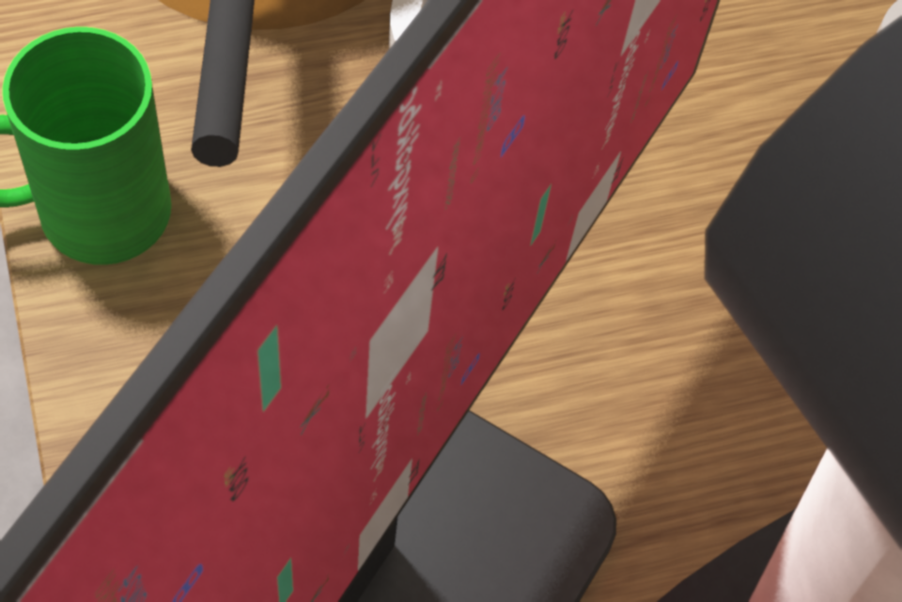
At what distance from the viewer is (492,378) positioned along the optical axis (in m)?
0.87

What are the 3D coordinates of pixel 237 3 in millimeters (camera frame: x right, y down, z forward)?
(-104, -145, 812)

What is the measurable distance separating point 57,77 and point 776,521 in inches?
17.66

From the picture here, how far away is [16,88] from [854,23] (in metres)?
0.49

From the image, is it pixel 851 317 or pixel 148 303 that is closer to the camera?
pixel 851 317

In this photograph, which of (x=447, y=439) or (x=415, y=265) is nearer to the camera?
(x=415, y=265)

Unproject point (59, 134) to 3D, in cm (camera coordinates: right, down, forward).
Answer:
(-20.7, -8.8, 88.1)

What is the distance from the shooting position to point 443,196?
0.48 meters

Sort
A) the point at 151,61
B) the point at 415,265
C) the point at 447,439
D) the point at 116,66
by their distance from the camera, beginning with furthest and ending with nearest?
the point at 151,61, the point at 116,66, the point at 447,439, the point at 415,265

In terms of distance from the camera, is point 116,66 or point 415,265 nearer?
point 415,265

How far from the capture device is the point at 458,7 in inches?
15.89

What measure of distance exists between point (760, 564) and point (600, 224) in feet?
1.21

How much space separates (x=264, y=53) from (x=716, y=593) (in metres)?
0.49

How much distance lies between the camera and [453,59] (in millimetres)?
420

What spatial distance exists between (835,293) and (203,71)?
1.829ft

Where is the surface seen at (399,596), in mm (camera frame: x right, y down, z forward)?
(-25, 143, 803)

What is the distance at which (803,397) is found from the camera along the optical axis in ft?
0.97

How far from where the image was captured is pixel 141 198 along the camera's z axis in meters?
0.85

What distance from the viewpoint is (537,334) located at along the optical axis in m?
0.88

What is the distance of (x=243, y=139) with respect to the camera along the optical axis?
3.043 feet

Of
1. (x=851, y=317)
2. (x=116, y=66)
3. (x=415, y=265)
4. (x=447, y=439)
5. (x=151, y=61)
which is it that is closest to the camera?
(x=851, y=317)

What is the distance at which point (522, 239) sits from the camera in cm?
63.8

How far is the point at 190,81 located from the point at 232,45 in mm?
155
